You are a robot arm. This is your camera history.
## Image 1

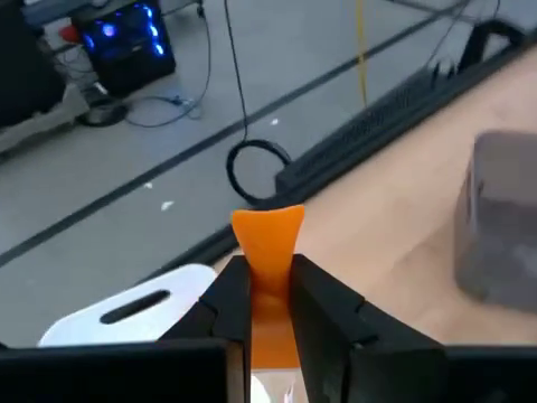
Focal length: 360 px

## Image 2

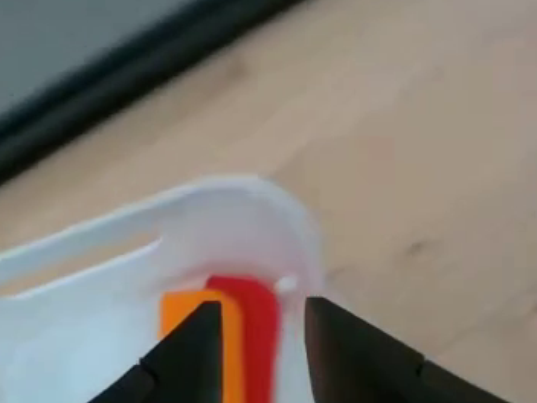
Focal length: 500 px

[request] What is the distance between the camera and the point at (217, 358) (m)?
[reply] 0.08
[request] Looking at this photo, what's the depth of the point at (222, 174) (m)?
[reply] 0.22
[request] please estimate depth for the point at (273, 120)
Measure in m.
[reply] 0.22
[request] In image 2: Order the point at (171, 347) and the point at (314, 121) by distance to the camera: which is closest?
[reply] point at (171, 347)
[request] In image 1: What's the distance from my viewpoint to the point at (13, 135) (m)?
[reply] 1.86
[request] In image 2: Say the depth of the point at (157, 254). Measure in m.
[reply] 0.20
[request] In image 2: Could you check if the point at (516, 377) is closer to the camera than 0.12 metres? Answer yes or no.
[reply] No.
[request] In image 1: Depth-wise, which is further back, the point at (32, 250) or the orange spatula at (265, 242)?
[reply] point at (32, 250)
